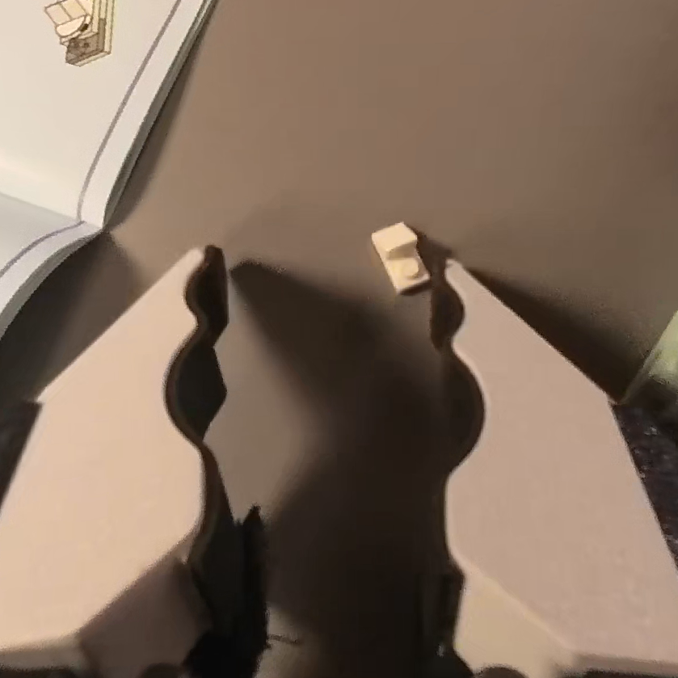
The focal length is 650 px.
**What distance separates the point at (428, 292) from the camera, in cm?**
15.4

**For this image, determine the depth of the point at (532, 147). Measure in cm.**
16.3

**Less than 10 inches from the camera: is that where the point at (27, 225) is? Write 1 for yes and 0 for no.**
1

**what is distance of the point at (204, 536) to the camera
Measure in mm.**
73

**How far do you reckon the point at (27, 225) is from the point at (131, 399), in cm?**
7.8

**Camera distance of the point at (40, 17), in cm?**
16.9

